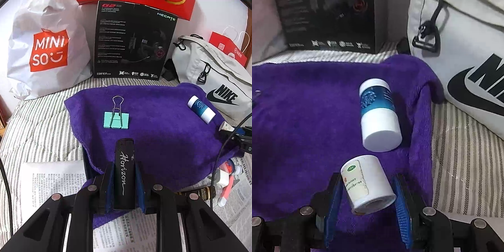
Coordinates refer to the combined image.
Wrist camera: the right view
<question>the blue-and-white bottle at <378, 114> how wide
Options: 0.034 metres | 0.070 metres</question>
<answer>0.034 metres</answer>
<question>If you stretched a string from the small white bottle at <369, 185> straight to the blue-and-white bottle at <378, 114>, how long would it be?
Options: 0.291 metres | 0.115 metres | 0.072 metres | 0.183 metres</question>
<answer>0.072 metres</answer>
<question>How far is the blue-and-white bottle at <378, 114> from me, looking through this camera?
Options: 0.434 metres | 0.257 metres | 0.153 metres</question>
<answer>0.153 metres</answer>
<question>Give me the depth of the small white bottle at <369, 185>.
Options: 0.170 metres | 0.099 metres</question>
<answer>0.099 metres</answer>
